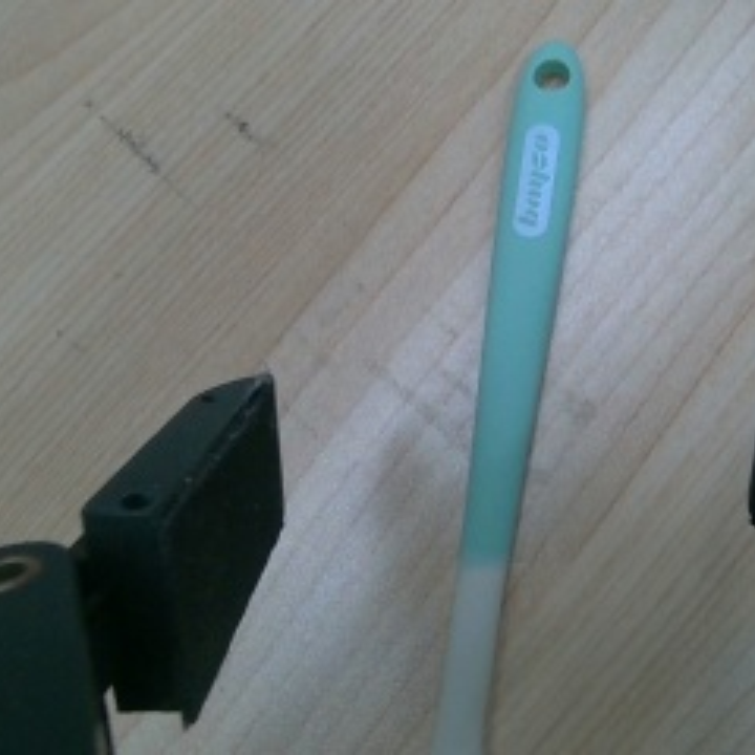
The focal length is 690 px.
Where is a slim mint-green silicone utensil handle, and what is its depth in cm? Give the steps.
Location: (530, 338)
Opposite edges: (480, 396), (540, 403)
Size in pixels = √((540 - 480)² + (403 - 396)²) = 60 px
Real size ≈ 1.2 cm
Depth = focal length × real size / size in pixels = 690 × 1.2 / 60 = 13.8 cm
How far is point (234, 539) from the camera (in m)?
0.08
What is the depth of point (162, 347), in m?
0.15
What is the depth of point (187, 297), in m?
0.15
